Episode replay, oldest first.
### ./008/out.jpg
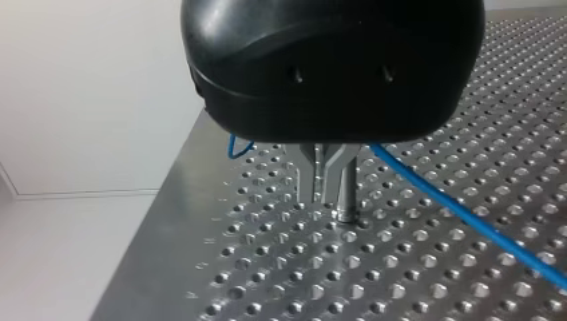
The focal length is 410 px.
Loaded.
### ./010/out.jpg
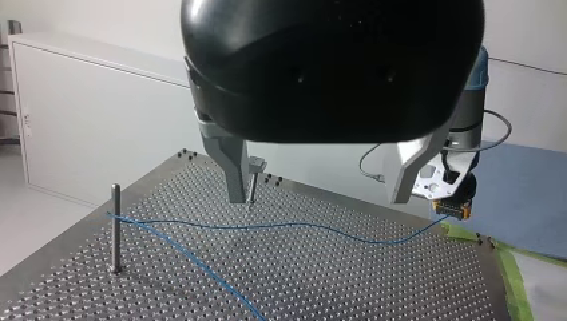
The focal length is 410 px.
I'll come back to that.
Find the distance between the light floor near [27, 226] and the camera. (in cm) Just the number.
171.4
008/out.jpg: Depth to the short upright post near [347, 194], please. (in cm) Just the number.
24.0
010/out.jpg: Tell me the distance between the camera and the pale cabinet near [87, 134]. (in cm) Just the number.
171.9
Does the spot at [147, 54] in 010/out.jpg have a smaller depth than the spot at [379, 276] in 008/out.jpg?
No.
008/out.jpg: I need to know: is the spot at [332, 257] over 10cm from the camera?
Yes.
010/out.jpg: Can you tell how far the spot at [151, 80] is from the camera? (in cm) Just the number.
153.2
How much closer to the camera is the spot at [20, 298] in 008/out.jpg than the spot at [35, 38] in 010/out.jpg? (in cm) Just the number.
52.1
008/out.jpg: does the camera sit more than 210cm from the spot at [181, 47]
No.
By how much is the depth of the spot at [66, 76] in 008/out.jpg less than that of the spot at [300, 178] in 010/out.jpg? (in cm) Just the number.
36.9
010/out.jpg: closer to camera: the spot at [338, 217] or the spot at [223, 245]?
spot at [223, 245]
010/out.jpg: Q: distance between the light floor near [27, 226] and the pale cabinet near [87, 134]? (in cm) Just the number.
46.3
